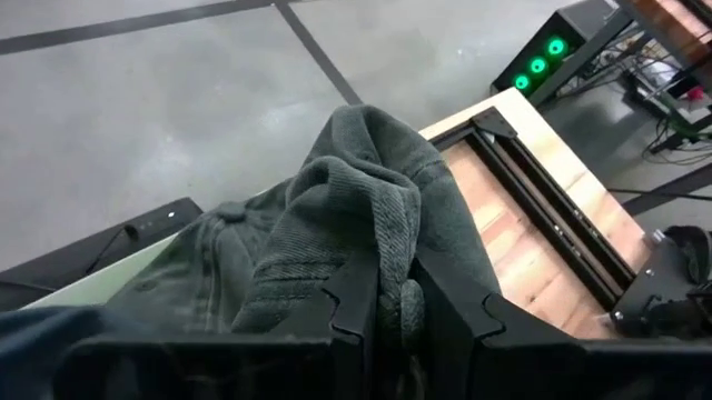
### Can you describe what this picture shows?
A dark gripper holds a bunched-up piece of grey-green fabric that looks like a cap, above a work surface with a wooden board, while a grey floor and a black box with glowing green rings are visible beyond.

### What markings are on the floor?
The grey floor has dark straight lines running across it.

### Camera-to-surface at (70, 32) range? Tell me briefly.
The scene depth at the surface at (70, 32) is 1.383 m.

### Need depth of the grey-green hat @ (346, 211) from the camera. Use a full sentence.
From the viewpoint of this photo, the grey-green hat @ (346, 211) is 0.119 m away.

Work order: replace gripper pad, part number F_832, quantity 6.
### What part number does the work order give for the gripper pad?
F_832

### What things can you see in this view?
I can see a grey-green cloth item, black gripper jaws, a wooden board with black rails, a black box with green lights, some cables and a grey floor.

